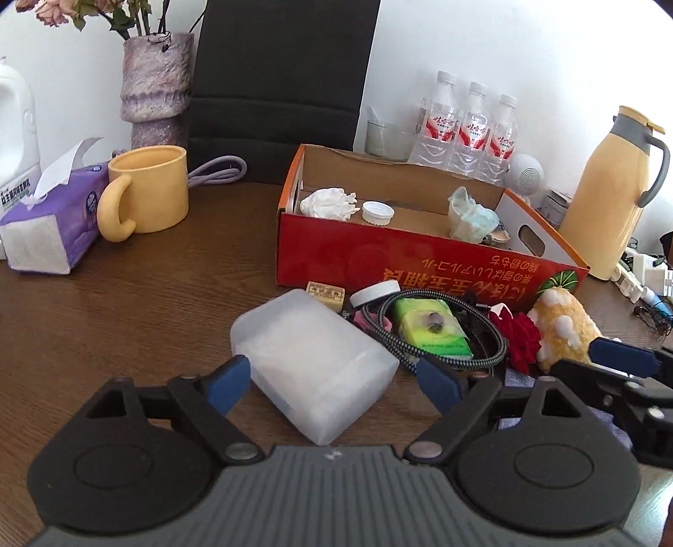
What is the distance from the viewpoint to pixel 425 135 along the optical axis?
1.559ft

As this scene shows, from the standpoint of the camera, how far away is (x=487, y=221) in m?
0.360

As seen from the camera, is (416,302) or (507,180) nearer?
(416,302)

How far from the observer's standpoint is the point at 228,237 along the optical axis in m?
0.322

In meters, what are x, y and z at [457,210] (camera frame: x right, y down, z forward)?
(0.159, -0.092, 0.379)

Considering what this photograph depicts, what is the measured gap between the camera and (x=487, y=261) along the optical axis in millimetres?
254

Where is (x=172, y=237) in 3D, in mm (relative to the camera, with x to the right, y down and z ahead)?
(-176, -48, 305)

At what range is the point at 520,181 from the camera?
1.624 ft

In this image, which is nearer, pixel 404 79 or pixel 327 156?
pixel 327 156

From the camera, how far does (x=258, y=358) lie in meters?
0.163

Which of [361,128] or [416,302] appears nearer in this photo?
[416,302]

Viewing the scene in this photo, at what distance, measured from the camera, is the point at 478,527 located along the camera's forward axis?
0.036 m

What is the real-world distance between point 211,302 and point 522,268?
10.96 inches

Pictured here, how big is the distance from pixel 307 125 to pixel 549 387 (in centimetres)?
43.9

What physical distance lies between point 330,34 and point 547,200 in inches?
21.60

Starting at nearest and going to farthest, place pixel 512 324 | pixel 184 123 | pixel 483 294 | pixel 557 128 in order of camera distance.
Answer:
pixel 512 324, pixel 483 294, pixel 184 123, pixel 557 128

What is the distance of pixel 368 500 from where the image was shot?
4.6 cm

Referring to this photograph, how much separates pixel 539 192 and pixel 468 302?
50.1 centimetres

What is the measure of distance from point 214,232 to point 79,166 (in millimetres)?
187

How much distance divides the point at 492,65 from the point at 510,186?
0.242m

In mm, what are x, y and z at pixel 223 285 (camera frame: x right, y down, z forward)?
(-97, 3, 261)

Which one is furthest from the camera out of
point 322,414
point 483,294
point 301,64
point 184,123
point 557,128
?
point 557,128

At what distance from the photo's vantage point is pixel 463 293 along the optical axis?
10.98 inches
